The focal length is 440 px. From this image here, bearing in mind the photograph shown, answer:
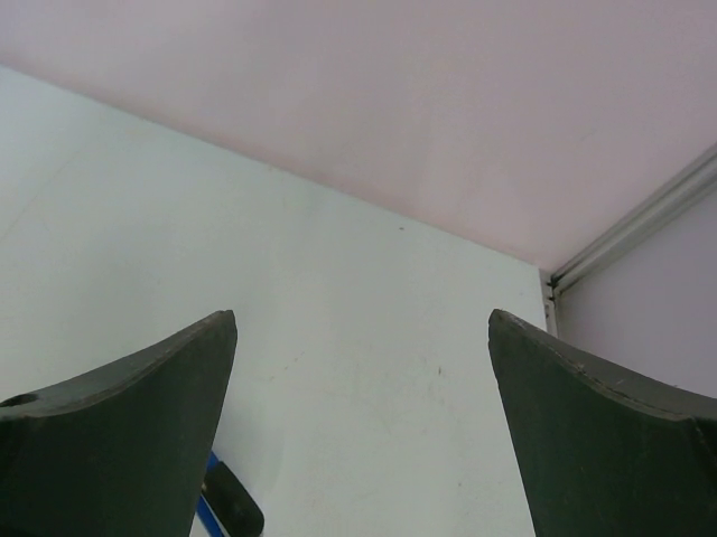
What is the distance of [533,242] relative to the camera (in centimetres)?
65.2

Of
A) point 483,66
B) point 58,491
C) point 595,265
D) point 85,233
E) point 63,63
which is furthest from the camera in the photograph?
point 595,265

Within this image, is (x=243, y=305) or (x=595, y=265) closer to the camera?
(x=243, y=305)

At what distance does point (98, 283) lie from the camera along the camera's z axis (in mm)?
456

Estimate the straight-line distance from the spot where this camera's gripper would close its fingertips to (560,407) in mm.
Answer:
71

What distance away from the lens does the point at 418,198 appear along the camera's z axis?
2.019 ft

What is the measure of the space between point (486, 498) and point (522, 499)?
0.048 meters

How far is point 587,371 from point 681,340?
0.502 m

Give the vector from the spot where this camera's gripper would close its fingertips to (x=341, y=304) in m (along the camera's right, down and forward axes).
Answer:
(-0.027, 0.024, 0.397)

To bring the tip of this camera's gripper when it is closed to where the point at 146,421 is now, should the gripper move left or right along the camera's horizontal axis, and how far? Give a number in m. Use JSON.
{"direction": "left", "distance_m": 0.043}

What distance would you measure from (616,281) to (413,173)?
1.037 feet

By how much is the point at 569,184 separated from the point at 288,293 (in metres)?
0.381

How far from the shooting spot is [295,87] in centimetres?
50.4

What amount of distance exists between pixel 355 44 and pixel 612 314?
0.473 m

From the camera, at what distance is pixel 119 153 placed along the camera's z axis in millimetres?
558

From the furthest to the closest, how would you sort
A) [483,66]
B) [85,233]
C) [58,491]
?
[85,233]
[483,66]
[58,491]

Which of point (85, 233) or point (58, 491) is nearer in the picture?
point (58, 491)

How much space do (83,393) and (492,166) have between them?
543mm

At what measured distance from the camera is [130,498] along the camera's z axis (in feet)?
0.273

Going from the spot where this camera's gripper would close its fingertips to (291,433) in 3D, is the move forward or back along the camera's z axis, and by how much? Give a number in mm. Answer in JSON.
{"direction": "forward", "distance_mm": 291}

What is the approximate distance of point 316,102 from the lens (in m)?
0.516

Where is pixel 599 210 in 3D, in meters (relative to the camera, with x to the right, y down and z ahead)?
(0.318, -0.082, 0.586)

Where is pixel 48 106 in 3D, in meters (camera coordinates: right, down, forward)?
(-0.407, -0.214, 0.560)

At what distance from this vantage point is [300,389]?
1.537 feet

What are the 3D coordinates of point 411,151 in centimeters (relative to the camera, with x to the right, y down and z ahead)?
(6.1, -15.2, 55.3)

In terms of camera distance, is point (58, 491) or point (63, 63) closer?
point (58, 491)

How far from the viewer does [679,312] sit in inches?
19.51
